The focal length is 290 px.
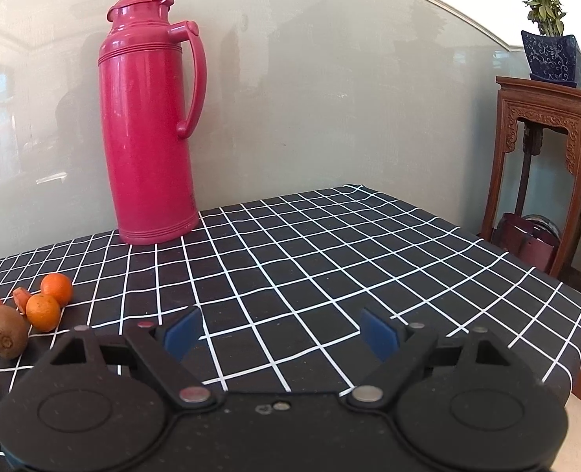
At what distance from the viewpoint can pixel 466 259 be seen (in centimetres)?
31.3

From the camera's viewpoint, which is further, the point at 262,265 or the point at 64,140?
the point at 64,140

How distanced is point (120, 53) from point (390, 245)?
1.427ft

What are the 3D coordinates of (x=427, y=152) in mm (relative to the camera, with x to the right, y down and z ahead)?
(373, -228, 715)

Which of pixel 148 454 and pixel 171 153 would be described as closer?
pixel 148 454

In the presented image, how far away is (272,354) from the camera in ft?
0.67

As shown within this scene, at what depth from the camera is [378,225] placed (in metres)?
0.42

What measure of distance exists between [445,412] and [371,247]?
1.056ft

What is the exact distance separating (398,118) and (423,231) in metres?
0.38

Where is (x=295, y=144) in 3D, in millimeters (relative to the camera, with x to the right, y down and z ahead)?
(11, -179, 556)

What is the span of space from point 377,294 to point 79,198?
0.49 meters

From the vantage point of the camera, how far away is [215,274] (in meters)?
0.31

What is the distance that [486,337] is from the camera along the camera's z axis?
0.08 metres

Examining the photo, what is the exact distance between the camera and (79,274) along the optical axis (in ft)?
1.00

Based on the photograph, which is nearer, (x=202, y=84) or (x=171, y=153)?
(x=202, y=84)

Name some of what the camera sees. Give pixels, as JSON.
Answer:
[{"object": "wooden stand", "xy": [536, 114]}, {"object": "kiwi", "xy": [4, 336]}]

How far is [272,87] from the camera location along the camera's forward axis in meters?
0.50

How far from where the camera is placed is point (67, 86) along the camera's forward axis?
1.107ft
